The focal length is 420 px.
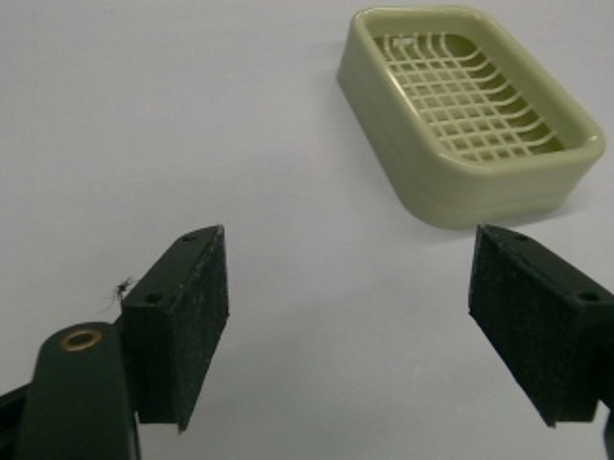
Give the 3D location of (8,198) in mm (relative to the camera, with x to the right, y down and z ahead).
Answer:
(-117, -12, 162)

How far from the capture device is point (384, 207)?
181 millimetres

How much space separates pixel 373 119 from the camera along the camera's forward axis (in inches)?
7.70

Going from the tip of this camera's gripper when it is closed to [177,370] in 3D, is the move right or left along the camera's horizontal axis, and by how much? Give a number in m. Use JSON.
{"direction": "left", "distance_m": 0.031}

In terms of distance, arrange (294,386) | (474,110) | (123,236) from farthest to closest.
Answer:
(474,110), (123,236), (294,386)

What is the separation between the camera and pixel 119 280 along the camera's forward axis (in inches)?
5.80

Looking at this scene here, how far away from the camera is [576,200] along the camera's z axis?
0.649 feet

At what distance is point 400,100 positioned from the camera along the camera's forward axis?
0.176 meters

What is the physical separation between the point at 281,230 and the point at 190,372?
0.315ft

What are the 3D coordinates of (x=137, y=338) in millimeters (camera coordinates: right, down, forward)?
(-28, 18, 68)

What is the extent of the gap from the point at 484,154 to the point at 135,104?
0.541 feet

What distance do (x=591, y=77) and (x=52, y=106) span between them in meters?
0.313

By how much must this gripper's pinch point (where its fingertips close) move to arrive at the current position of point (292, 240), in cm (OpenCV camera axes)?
(-1.5, -0.3, 5.2)

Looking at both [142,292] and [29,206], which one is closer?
[142,292]

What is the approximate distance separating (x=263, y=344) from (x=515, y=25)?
289mm

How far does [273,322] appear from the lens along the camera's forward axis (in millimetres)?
145

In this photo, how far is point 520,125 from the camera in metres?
0.203

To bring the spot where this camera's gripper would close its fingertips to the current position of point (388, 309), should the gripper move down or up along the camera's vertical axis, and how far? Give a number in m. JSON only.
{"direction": "down", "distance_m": 0.022}

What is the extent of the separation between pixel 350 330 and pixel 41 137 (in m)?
0.156

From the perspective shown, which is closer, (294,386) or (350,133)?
(294,386)

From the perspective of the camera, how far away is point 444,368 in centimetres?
14.2

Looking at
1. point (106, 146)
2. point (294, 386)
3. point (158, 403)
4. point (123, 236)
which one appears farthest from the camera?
point (106, 146)

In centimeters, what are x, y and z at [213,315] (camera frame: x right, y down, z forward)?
(-2.0, 1.9, 9.1)

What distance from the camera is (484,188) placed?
0.165 m

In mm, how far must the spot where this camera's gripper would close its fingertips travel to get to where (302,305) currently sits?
43

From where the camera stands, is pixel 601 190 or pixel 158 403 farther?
pixel 601 190

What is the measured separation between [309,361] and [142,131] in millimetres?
129
